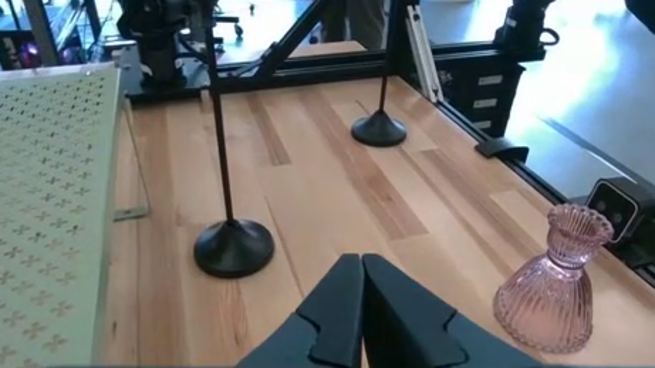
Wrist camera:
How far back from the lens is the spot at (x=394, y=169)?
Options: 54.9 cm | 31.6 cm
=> 54.9 cm
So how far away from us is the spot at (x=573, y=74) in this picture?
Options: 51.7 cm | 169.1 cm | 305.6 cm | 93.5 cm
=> 305.6 cm
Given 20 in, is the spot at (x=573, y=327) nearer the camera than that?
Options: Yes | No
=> Yes
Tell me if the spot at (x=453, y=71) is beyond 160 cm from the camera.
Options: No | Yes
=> No
